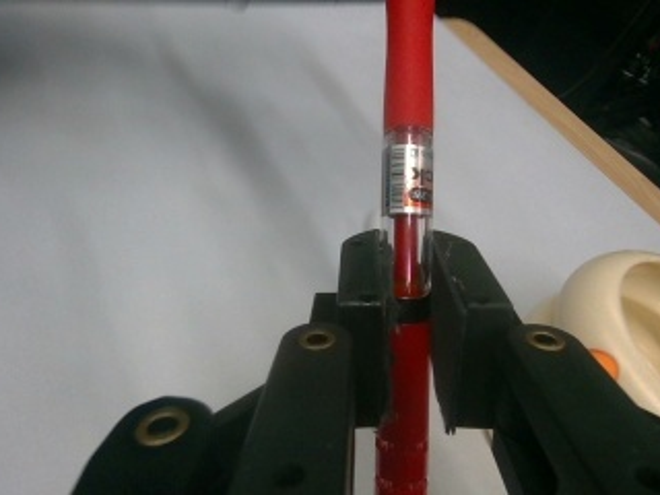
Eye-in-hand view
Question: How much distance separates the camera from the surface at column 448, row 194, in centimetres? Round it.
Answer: approx. 34 cm

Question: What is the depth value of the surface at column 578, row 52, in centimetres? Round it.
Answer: approx. 129 cm

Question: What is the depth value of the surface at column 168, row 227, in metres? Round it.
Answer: approx. 0.26 m

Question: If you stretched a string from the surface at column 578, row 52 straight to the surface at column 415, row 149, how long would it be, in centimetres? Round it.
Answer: approx. 151 cm

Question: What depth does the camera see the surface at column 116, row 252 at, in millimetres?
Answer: approx. 243 mm

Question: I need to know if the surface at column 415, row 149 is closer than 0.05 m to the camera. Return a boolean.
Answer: false

